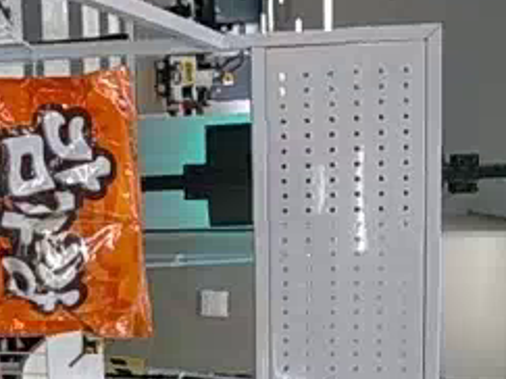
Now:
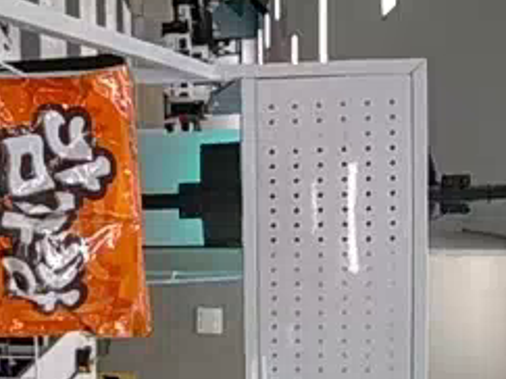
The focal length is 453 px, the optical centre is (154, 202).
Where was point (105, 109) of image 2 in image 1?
moved
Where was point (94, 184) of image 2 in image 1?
moved
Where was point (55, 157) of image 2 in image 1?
moved
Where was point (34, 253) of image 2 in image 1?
moved
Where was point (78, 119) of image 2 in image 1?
moved
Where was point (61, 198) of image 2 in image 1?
moved
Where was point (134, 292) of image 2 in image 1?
moved
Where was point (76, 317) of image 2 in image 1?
moved
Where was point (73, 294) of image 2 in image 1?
moved
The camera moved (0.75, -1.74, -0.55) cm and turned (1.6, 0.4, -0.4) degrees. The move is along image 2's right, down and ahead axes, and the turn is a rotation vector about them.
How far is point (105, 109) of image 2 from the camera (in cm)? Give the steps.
Same point in image 1: it moved, so can't triangulate
Depth by eye ≈ 29.3 cm
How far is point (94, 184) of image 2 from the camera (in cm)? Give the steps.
Same point in image 1: it moved, so can't triangulate
Depth by eye ≈ 29.3 cm
